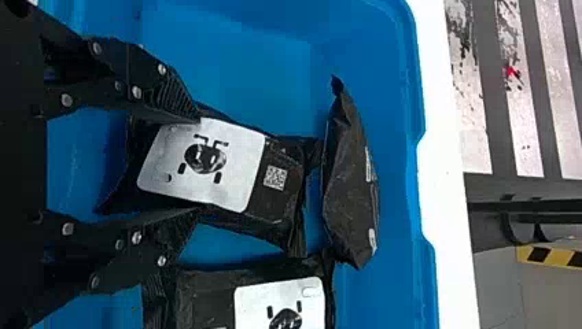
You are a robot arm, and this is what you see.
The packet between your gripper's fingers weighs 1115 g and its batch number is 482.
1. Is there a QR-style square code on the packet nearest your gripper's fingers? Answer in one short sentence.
Yes, there is a square code printed beside its white label.
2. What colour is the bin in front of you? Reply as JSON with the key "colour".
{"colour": "blue"}
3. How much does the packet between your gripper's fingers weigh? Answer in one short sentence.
It weighs 1115 g.
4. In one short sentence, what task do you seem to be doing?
I seem to be picking packets out of a bin, or placing them in it.
5. What's the depth to pixel (523,259)?
181.9 cm
